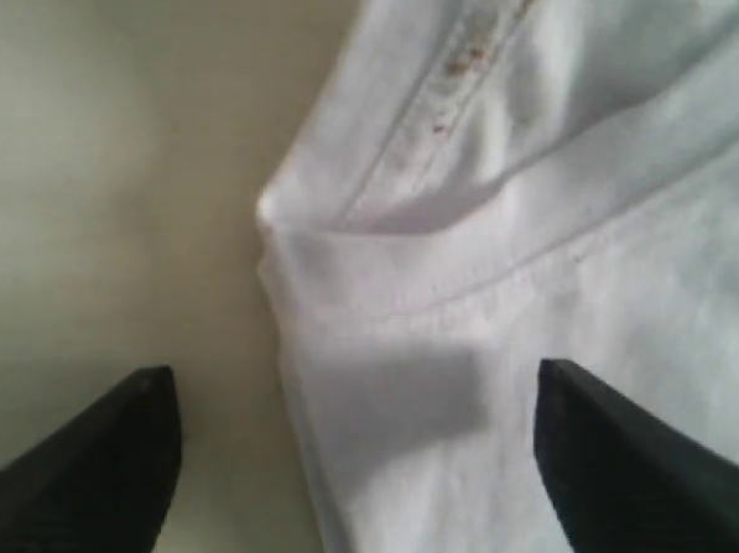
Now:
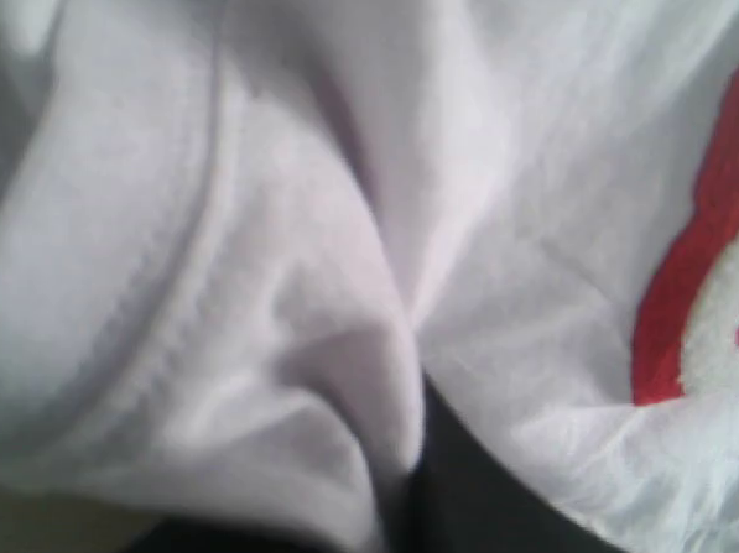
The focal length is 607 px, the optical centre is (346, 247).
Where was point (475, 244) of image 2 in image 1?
out of view
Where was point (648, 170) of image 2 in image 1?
out of view
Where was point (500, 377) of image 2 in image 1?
out of view
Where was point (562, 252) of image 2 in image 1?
out of view
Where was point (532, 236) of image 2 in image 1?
out of view
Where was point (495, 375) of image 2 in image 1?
out of view
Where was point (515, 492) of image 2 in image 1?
on the gripper
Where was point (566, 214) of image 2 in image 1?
out of view
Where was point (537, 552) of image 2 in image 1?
on the gripper
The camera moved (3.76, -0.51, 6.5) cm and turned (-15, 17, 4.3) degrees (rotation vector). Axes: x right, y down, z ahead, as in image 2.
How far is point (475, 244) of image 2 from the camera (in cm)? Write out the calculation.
Same point in image 1: out of view, so can't triangulate
Estimated depth: about 12.0 cm
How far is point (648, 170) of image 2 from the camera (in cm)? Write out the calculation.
Same point in image 1: out of view, so can't triangulate
Estimated depth: about 14.0 cm
